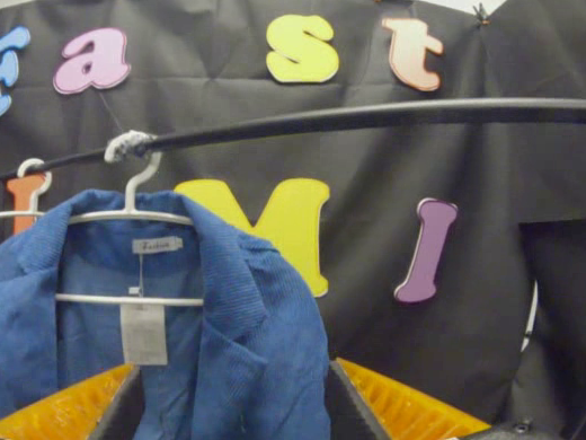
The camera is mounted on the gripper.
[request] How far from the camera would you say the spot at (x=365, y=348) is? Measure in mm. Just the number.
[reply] 835
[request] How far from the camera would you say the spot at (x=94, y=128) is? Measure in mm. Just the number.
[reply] 689
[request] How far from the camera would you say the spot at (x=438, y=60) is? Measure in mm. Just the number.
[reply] 897
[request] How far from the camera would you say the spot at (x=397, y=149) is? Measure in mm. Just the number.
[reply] 840
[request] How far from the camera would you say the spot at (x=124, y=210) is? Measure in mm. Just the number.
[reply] 301
